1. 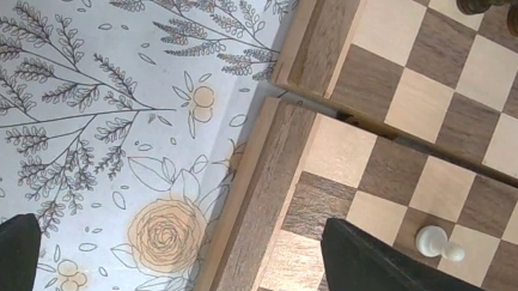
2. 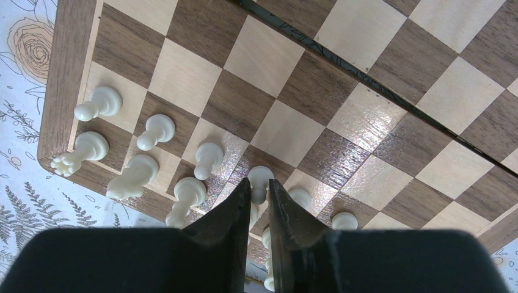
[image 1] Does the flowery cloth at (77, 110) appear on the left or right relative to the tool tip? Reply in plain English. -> I'd say left.
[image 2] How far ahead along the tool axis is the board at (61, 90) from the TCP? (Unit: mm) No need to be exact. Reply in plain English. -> 34 mm.
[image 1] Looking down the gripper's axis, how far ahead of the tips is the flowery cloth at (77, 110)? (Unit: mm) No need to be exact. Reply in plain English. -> Around 92 mm to go.
